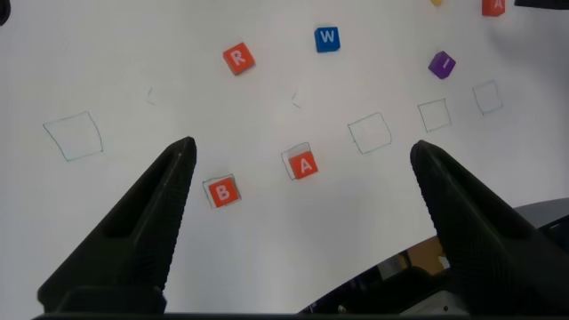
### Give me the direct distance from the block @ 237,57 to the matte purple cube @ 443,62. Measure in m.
They're about 0.312 metres apart.

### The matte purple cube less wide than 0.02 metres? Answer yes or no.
no

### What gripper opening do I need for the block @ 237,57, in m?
Just about 0.032 metres.

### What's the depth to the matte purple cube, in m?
The camera is 0.435 metres from the matte purple cube.

